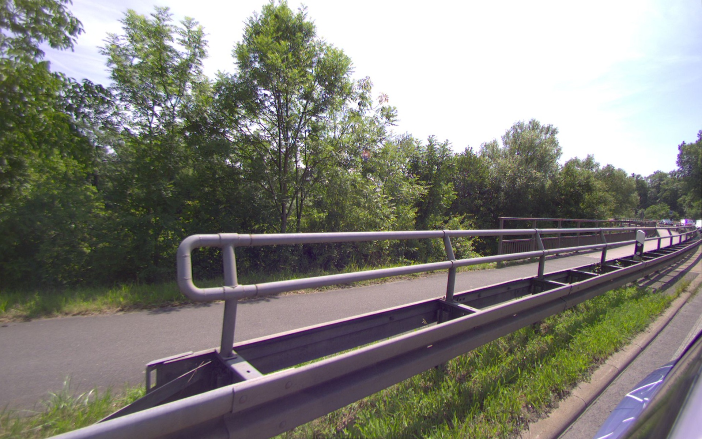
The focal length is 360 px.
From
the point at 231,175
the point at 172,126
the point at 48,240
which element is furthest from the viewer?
the point at 231,175

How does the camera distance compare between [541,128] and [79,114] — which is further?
[541,128]

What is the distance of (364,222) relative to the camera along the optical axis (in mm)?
8905

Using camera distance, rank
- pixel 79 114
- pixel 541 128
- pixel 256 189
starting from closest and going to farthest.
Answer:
1. pixel 79 114
2. pixel 256 189
3. pixel 541 128

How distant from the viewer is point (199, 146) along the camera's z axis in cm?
683

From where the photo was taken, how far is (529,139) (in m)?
37.8

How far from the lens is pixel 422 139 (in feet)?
44.5

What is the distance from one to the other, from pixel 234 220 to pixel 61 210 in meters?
3.40

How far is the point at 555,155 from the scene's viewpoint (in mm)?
36277

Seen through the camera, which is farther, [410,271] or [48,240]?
[410,271]

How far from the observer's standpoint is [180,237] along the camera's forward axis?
700cm

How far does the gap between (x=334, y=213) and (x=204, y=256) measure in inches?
120

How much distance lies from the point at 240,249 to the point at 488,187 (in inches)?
1382

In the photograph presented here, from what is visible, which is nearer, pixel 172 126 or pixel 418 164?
pixel 172 126

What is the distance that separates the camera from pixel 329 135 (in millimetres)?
9530

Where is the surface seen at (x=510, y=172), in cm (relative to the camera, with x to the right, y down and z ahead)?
(1678, -423, 3696)

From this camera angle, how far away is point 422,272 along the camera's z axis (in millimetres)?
7457

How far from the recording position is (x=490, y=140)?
4541 centimetres

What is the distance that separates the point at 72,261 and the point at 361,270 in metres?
4.91

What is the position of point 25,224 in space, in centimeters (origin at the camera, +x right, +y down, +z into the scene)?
(-505, 13, 572)

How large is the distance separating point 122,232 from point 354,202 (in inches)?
223

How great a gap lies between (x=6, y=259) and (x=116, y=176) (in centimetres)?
233

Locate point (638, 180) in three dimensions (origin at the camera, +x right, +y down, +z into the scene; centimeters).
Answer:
(5314, -606, 6605)
